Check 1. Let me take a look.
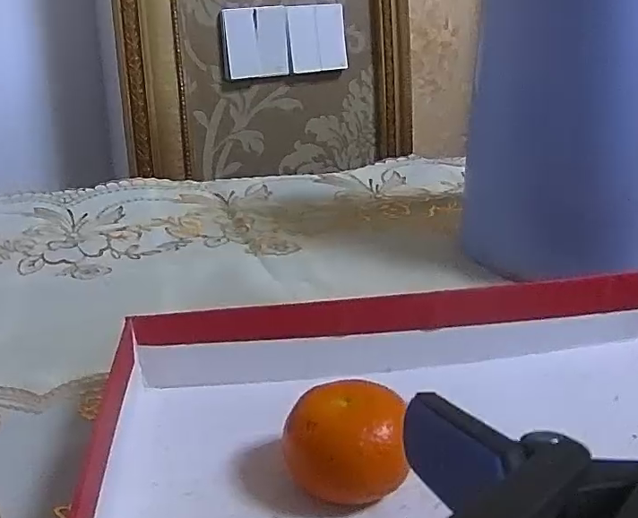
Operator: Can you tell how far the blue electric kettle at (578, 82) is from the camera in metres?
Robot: 0.333 m
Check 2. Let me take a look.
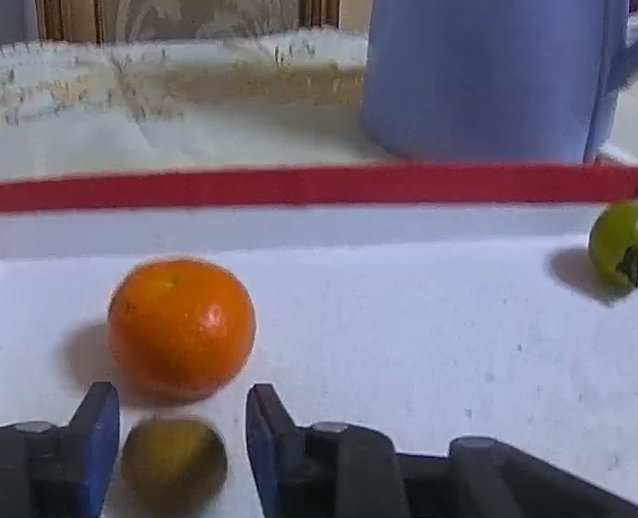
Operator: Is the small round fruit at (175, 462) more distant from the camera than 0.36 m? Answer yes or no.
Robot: No
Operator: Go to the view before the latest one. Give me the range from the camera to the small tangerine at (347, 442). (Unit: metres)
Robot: 0.204 m
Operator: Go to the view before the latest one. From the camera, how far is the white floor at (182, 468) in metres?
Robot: 0.234 m
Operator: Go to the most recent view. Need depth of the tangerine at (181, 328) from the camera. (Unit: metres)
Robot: 0.183 m
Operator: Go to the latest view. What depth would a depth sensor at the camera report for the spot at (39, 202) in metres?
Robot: 0.244 m
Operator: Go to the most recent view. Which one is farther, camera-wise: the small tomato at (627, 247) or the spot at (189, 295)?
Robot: The small tomato at (627, 247)
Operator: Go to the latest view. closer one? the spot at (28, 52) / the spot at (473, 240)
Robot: The spot at (473, 240)
